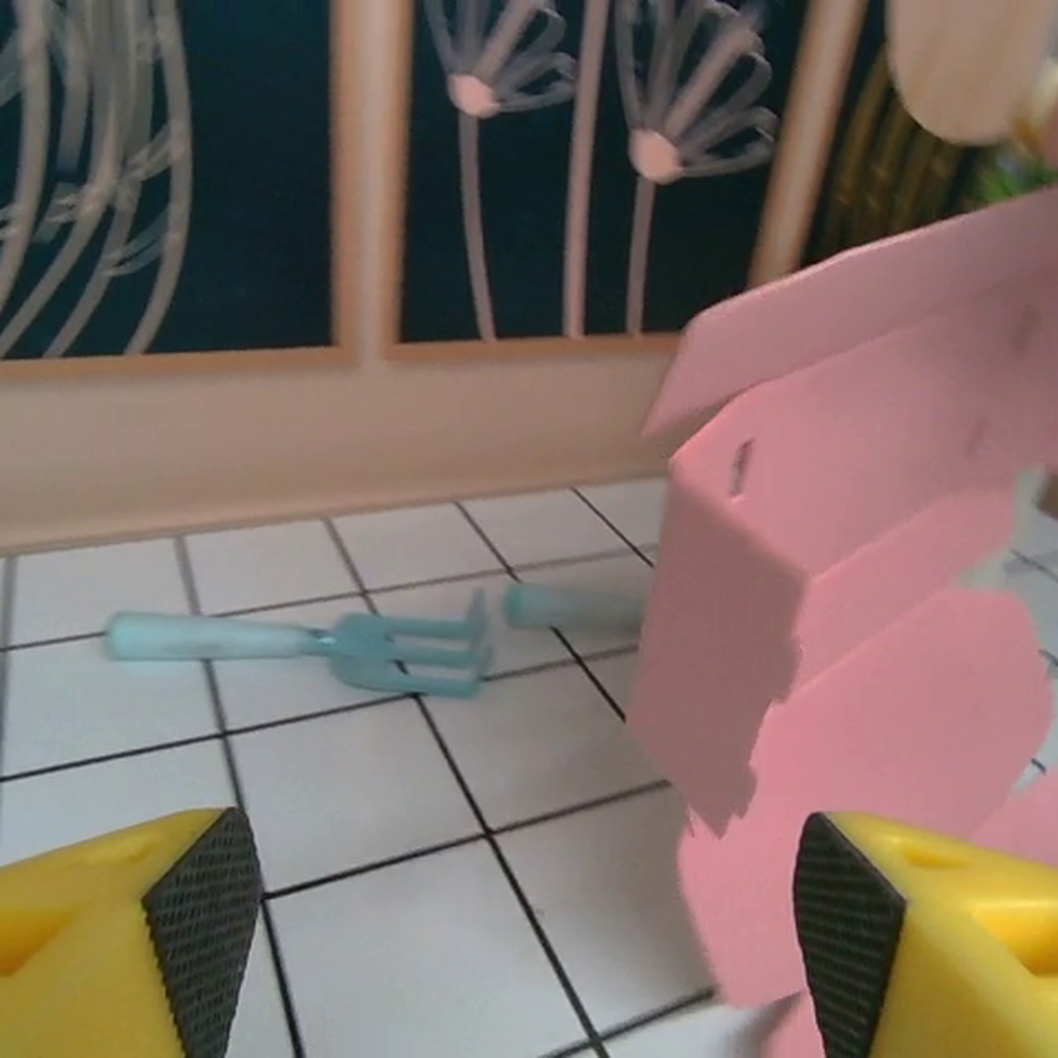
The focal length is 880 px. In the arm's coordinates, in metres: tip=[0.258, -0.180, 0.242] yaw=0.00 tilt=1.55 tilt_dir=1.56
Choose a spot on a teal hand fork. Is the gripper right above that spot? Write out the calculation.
Teal hand fork: pixel (373, 651)
Going straight down, the gripper lands: below the picture
Offset right in the picture ≈ -0.058 m
Offset up in the picture ≈ 0.333 m
Picture right, in the arm's axes = (cos(yaw), sin(yaw)) = (cos(0.00), sin(0.00)) = (1.000, 0.000)
Picture up, in the arm's axes = (-sin(yaw), cos(yaw)) = (0.000, 1.000)
Move = offset right · picture right + offset up · picture up = -0.058 · (1.000, 0.000) + 0.333 · (0.000, 1.000) = (-0.058, 0.333) m
Target = tip + move = (0.258, -0.180) + (-0.058, 0.333) = (0.200, 0.153) m
Length of the move = √((-0.058)² + 0.333²) = 0.338 m
Lined up (within 0.02 m)? 0.338 ≥ 0.02, so no
